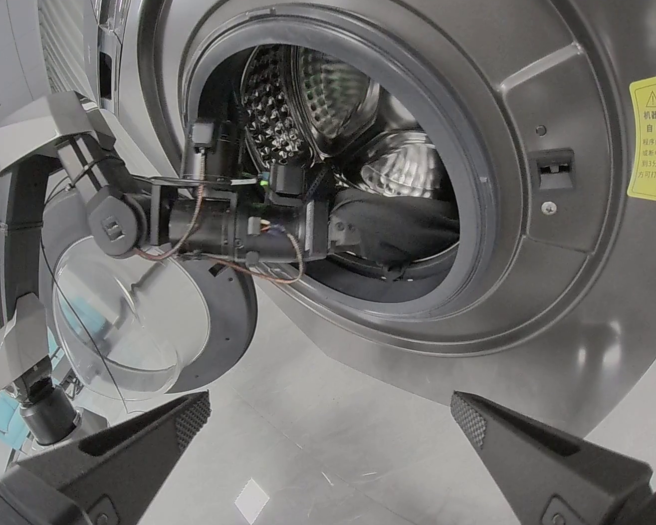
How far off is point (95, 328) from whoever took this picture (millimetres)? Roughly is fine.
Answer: 359
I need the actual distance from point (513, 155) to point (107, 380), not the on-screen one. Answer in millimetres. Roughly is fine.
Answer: 632
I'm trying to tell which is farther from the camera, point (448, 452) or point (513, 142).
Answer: point (448, 452)
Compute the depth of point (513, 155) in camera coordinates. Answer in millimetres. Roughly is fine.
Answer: 107
